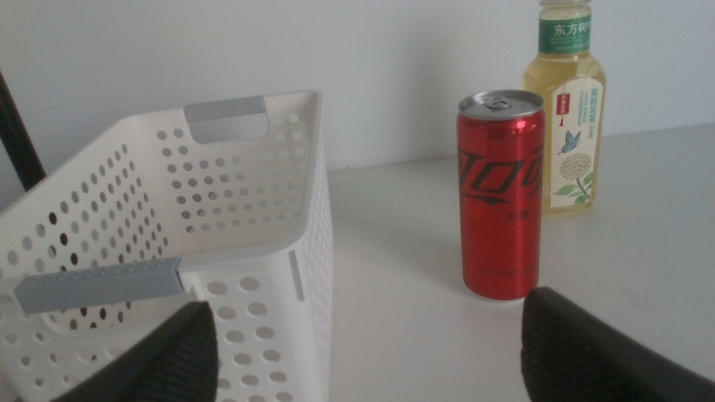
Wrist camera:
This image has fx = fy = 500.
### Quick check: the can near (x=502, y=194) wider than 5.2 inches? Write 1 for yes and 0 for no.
0

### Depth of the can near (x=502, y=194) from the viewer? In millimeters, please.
I'd estimate 323 millimeters.

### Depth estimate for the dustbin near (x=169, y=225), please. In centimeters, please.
Roughly 49.1 centimeters.

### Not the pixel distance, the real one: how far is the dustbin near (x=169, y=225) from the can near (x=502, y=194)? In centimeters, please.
About 32.4 centimeters.

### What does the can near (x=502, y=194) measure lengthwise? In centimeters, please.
Approximately 15.0 centimeters.

